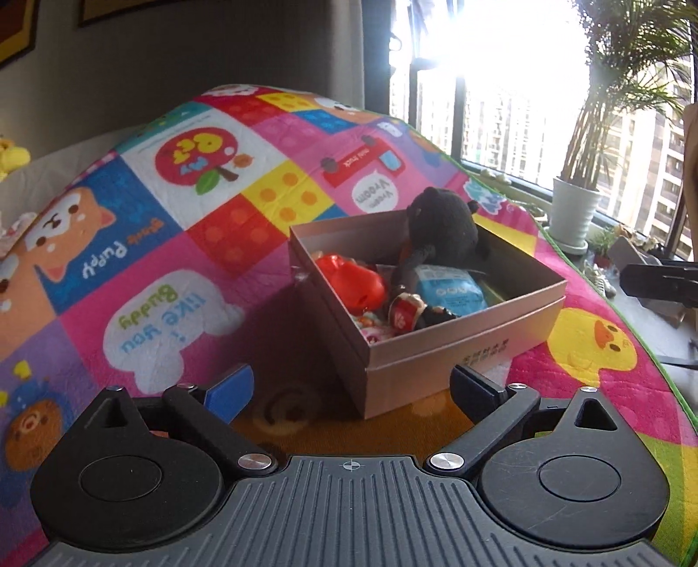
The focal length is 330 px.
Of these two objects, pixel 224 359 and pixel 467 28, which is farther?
pixel 467 28

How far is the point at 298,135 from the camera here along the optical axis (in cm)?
49.3

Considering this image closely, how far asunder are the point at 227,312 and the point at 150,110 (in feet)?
3.52

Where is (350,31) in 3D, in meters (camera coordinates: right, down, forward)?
(0.001, -0.638, 0.627)

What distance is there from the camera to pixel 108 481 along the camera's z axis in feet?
0.14

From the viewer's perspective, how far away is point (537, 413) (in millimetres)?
83

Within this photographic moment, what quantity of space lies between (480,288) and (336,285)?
0.14m

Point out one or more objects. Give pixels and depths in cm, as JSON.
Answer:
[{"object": "black plush toy", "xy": [441, 231], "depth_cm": 30.8}, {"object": "pale cardboard box", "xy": [463, 345], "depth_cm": 21.0}, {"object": "red toy", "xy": [349, 284], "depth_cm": 28.0}, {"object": "blue packet", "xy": [449, 292], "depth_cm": 26.8}, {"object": "tall potted palm", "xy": [576, 210], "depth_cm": 145.9}, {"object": "colourful play mat", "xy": [175, 244], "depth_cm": 35.9}]

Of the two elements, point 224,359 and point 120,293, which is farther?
point 120,293

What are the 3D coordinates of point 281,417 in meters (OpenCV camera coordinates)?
(-0.048, 0.091, 0.214)

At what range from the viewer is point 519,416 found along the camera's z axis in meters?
0.08

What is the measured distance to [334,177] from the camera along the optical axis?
0.48 meters

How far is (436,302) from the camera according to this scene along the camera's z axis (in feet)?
0.85

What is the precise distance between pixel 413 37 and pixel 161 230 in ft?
10.74

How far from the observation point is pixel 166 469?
5.3 cm

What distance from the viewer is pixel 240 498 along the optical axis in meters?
0.05

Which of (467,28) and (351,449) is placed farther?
(467,28)

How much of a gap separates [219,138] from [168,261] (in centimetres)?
23.3
